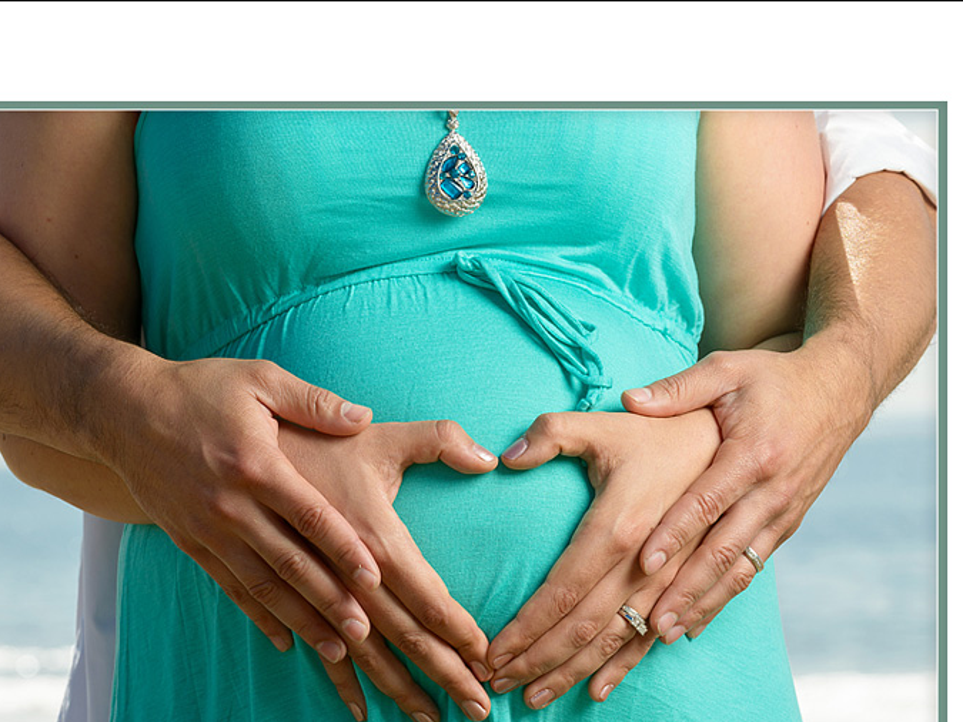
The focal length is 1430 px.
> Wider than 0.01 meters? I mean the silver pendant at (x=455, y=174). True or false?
True.
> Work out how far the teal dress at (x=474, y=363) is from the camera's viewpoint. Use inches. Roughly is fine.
30 inches.
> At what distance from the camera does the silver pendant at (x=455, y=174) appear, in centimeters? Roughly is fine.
78 centimeters.
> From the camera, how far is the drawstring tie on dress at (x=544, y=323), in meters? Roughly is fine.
0.76 meters.
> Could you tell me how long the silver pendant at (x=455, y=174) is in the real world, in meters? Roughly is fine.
0.06 meters.
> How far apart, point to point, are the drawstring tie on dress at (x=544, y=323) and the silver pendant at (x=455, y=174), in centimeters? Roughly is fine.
10 centimeters.
